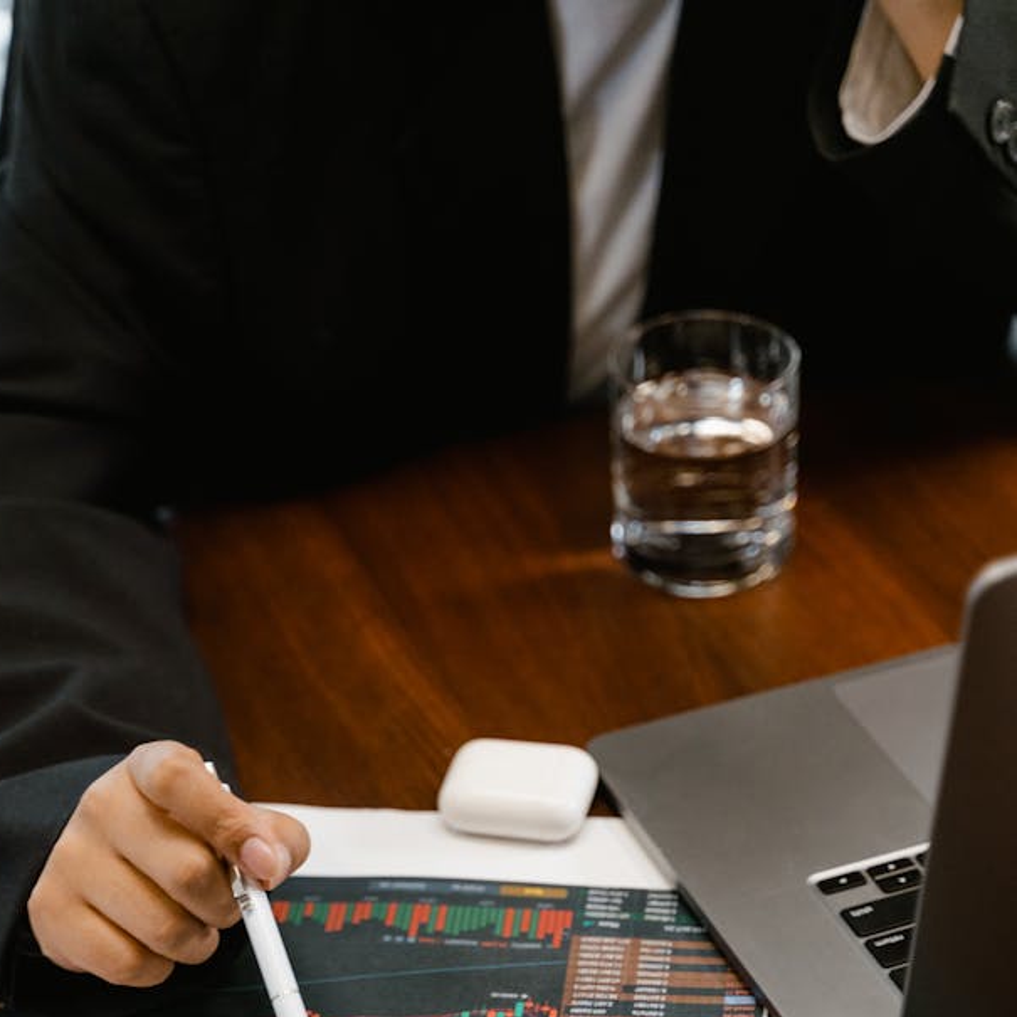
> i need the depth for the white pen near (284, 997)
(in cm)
92.8 cm.
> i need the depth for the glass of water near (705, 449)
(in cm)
112.6 cm.
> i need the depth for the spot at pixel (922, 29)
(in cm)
111.6 cm.
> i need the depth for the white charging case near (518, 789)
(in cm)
102.4 cm.
